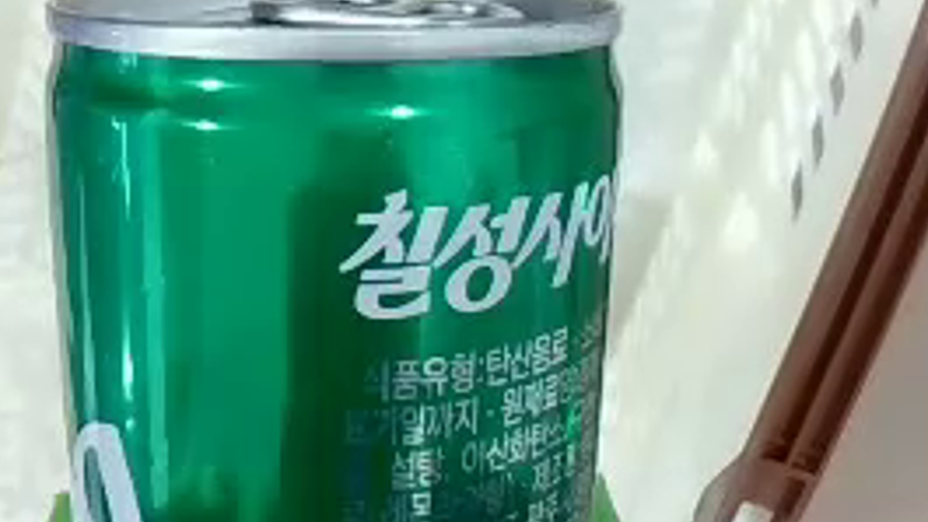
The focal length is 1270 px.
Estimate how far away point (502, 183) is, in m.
0.10
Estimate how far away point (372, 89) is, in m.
0.09
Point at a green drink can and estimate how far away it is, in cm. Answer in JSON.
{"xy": [341, 183], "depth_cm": 9.4}
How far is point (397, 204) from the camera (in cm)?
9.4
